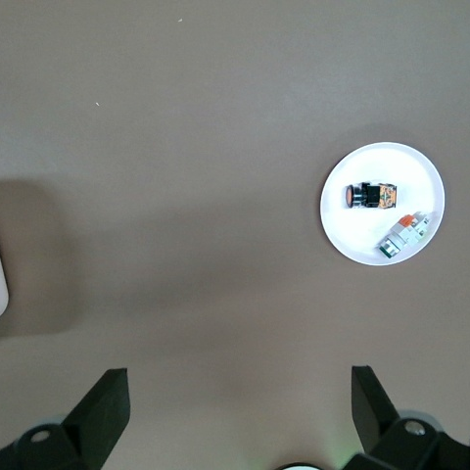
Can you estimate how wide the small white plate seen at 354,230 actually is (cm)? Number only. 18.6
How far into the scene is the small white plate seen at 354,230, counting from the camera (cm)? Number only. 58.4
